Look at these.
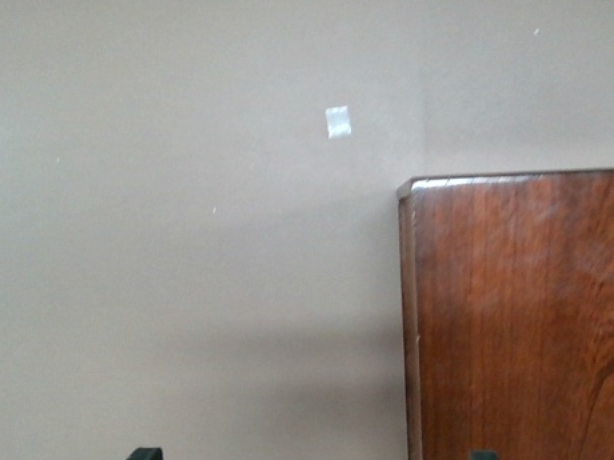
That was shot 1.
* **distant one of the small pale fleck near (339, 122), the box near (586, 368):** The small pale fleck.
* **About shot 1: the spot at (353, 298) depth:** 56.5 cm.
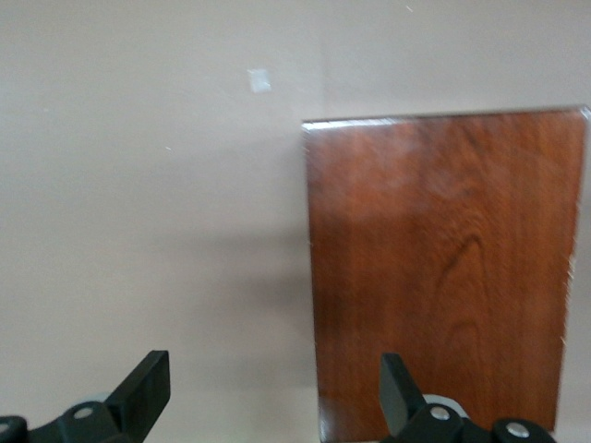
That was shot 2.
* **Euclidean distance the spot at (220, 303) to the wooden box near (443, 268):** 36.1 cm.
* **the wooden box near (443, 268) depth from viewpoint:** 34.3 cm.
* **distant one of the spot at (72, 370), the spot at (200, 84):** The spot at (72, 370).
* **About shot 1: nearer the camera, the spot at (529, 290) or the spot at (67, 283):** The spot at (529, 290).
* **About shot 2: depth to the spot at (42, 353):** 59.4 cm.
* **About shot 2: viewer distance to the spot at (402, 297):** 34.9 cm.
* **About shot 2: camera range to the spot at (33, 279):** 56.7 cm.
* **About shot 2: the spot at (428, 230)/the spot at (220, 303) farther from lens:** The spot at (220, 303).
